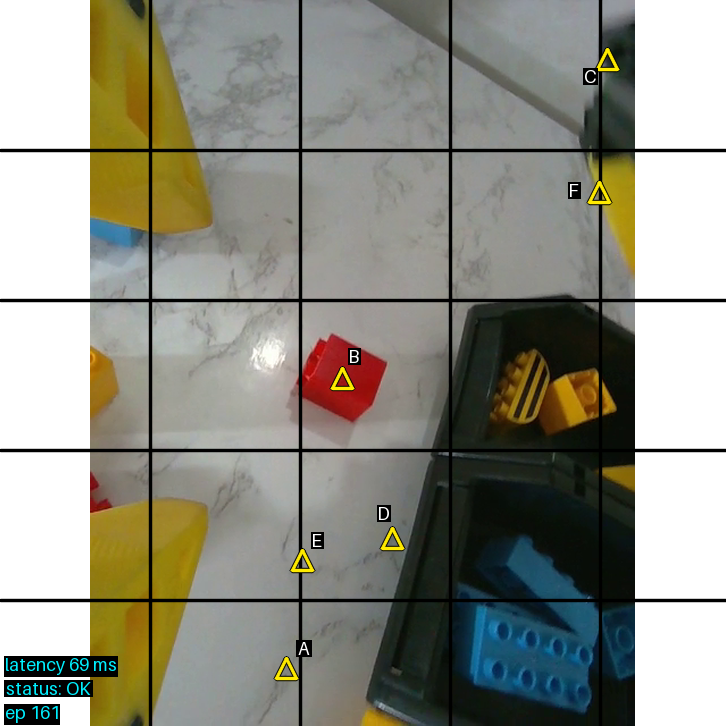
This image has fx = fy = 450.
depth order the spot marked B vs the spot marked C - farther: the spot marked B
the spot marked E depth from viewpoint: 234 millimetres
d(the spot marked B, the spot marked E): 99 millimetres
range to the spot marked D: 256 millimetres
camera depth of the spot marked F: 185 millimetres
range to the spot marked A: 211 millimetres
